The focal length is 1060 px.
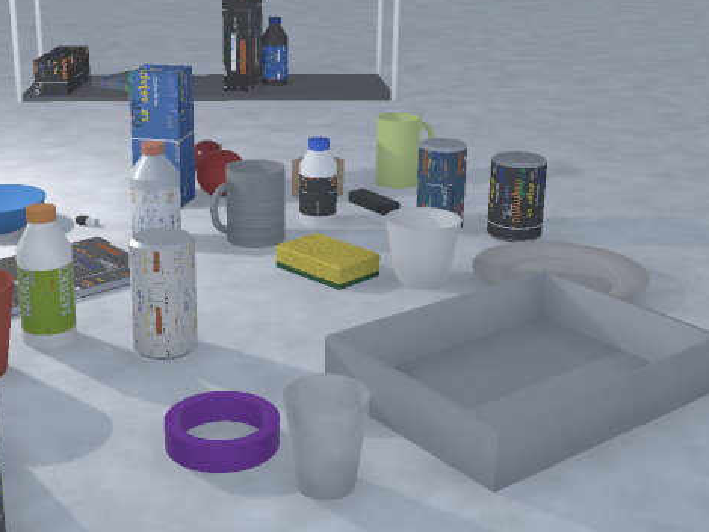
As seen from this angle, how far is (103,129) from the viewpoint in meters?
2.016

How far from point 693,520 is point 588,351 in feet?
0.974

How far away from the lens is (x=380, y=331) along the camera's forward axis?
3.403 ft

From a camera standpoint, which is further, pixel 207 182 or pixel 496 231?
pixel 207 182

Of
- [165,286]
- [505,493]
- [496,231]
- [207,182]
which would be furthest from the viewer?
[207,182]

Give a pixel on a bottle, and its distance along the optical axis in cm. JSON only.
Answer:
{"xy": [46, 280], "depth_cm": 106.2}

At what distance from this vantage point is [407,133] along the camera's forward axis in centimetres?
164.1

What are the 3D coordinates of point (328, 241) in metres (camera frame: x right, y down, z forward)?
(-0.033, -0.032, 1.338)

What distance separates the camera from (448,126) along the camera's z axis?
6.866ft

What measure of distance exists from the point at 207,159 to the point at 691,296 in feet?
2.343

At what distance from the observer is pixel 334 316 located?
3.887 ft

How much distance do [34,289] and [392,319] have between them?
1.193 ft

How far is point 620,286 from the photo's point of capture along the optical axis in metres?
1.266

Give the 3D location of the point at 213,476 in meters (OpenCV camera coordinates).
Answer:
(-0.115, 0.172, 0.868)

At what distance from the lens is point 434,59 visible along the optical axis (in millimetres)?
2851

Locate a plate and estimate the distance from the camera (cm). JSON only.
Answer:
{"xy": [564, 262], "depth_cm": 135.5}

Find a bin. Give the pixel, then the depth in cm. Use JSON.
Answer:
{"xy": [525, 371], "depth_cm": 106.1}

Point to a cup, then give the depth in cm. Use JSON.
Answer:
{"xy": [422, 248], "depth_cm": 124.0}

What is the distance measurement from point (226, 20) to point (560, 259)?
3.943ft

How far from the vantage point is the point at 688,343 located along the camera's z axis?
1.048 m
